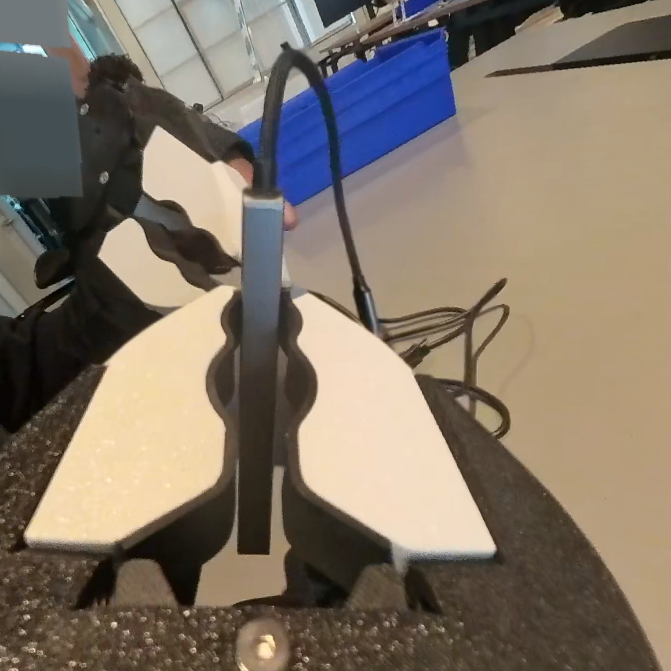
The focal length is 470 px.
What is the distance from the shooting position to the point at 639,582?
0.160 m

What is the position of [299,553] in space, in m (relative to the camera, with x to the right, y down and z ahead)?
(-0.007, 0.036, 0.078)

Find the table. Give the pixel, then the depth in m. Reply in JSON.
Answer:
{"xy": [606, 246], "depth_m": 0.295}

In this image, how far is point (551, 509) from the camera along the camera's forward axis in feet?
0.248

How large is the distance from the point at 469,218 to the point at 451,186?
8.0 cm

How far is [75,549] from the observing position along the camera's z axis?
0.057 m

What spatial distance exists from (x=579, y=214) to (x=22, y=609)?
359 mm

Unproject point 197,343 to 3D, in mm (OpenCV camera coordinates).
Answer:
(-30, 2, 96)

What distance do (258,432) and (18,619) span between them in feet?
0.268

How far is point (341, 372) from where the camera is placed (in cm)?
9.4

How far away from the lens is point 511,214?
36.9 centimetres

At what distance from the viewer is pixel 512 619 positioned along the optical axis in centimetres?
6.0

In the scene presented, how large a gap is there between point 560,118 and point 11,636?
0.546 meters

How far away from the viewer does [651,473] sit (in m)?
0.185

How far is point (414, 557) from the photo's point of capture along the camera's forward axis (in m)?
0.065
